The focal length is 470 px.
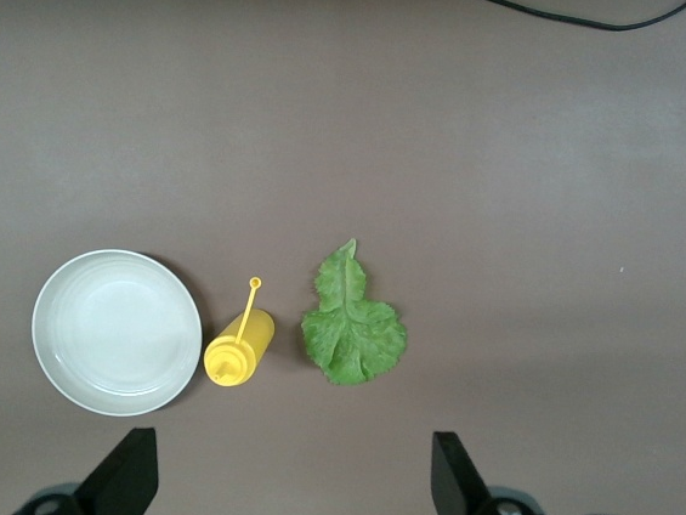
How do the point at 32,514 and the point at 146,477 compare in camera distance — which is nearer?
the point at 32,514

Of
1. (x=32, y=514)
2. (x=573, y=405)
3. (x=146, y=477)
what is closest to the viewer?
(x=32, y=514)

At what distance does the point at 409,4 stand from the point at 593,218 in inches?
12.69

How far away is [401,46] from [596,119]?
9.39 inches

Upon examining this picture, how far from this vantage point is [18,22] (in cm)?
52.4

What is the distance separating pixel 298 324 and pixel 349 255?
0.341 ft

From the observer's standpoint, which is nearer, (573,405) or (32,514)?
(32,514)

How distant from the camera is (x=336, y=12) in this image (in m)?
0.53

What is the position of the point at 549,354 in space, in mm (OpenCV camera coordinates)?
(249, 117, 568)

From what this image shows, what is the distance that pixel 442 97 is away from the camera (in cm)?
54.1

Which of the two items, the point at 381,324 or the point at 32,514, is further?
the point at 381,324

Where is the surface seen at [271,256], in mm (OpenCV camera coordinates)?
(-85, 0, 553)

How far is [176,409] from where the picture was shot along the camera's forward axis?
0.56 metres

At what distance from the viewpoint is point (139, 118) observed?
21.09 inches

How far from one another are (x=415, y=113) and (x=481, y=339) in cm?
27.6

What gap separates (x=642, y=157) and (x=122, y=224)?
611 millimetres

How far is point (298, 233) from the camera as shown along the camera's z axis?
1.808 feet

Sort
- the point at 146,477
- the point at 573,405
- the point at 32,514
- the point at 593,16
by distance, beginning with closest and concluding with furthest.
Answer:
the point at 32,514 < the point at 146,477 < the point at 593,16 < the point at 573,405

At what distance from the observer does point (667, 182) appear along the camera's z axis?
1.818ft

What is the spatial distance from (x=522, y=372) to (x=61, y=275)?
55.6cm

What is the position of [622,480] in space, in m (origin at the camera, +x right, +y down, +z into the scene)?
(0.349, 0.279, 0.584)

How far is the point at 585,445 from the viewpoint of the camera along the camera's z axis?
1.899 ft

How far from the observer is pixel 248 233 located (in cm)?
55.0
